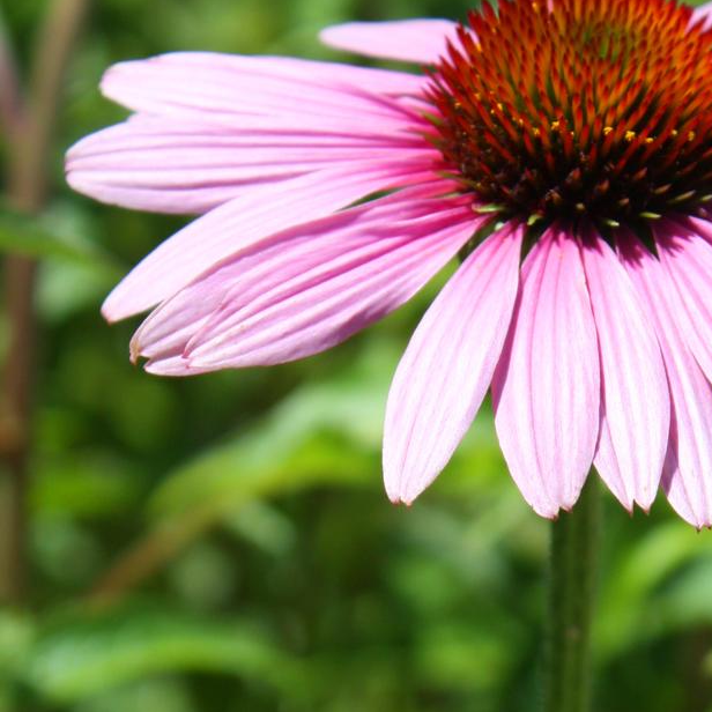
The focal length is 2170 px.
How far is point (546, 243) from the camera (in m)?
0.220
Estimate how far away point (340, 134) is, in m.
0.234
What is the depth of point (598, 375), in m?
0.205
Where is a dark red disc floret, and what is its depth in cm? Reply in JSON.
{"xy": [588, 104], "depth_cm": 23.0}
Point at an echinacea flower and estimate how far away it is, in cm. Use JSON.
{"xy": [547, 232], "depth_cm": 22.1}
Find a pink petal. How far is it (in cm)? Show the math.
Position in the image: (201, 161)
Edges: (66, 171), (423, 147)
Apparent size = √((423 − 66)² + (171 − 147)²) = 358 px
Physical size ≈ 3.7 cm
Depth = focal length × physical size ÷ apparent size = 2170 × 3.7 ÷ 358 = 22.4 cm
